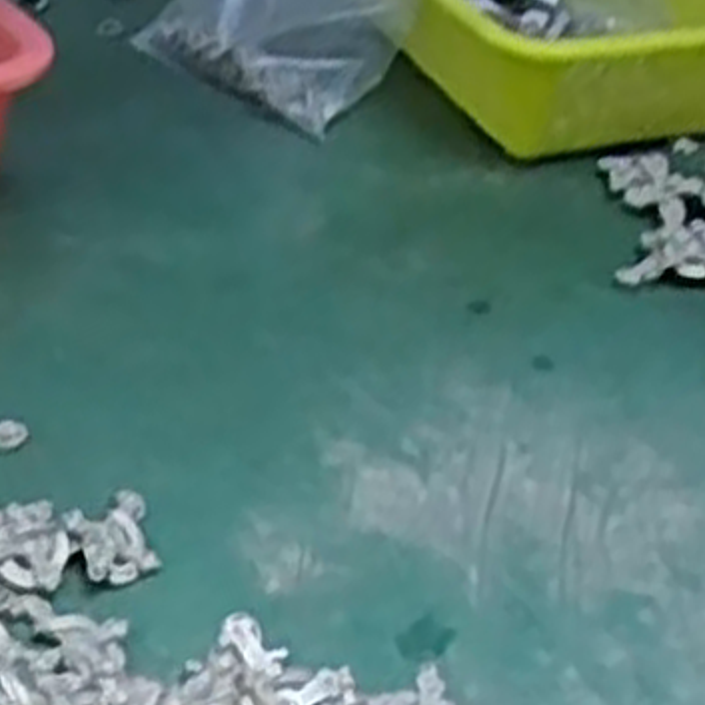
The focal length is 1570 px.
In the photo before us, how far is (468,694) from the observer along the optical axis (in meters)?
0.478

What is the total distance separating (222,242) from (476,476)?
19.1 centimetres

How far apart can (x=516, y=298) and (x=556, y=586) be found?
189 mm

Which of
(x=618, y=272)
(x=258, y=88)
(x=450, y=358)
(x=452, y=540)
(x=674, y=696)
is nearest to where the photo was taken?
(x=674, y=696)

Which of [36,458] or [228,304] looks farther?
[228,304]

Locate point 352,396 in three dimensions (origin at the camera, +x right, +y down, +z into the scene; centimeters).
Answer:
(0.0, 1.7, 60.9)

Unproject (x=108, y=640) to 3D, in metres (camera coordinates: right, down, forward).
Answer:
(-0.075, 0.088, 0.474)

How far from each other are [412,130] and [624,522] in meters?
0.309

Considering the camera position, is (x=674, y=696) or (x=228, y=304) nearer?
(x=674, y=696)

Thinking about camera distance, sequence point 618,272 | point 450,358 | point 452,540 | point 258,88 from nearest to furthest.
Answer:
point 452,540 → point 450,358 → point 618,272 → point 258,88

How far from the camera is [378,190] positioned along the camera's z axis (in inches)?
29.70

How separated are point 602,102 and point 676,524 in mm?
287

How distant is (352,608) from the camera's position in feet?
1.663

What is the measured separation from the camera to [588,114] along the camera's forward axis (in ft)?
2.548

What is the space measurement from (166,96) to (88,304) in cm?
20.3

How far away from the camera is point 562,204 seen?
0.755 m

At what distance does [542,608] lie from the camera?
20.25 inches

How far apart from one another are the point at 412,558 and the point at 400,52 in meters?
0.382

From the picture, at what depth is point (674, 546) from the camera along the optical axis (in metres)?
0.546

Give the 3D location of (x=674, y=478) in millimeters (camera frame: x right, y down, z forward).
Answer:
(117, 46, 576)

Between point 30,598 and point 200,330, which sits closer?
point 30,598

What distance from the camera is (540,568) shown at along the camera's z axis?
1.738 ft

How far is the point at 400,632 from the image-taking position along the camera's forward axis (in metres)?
0.501
